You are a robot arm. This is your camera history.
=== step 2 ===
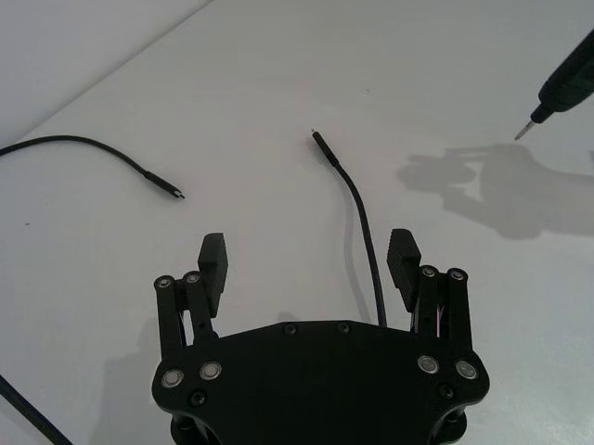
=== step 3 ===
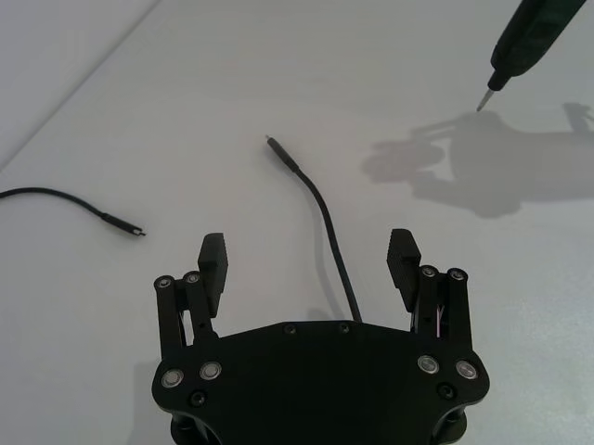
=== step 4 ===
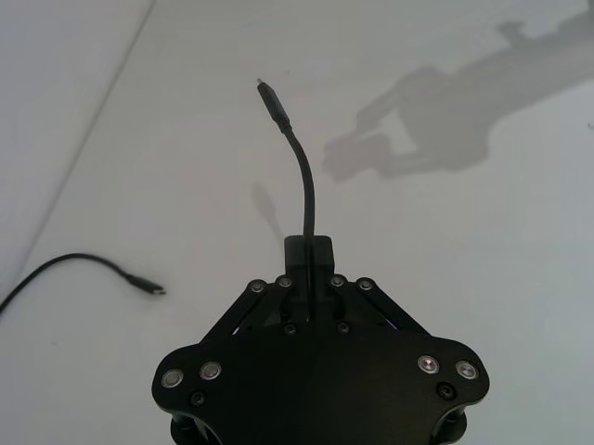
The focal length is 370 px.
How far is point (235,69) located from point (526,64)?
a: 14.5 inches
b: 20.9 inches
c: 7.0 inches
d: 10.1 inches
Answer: d
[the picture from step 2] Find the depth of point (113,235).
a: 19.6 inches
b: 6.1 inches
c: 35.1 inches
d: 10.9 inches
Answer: d
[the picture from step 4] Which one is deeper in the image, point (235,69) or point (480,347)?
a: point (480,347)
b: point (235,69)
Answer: b
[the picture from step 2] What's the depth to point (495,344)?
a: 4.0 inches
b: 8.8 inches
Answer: b
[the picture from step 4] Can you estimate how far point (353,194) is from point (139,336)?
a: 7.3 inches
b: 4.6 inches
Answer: a
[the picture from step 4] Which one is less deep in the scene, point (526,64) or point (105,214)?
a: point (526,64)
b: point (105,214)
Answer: a
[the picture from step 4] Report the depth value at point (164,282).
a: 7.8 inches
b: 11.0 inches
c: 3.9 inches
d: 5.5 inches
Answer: b
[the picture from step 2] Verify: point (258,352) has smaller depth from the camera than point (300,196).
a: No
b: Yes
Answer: b
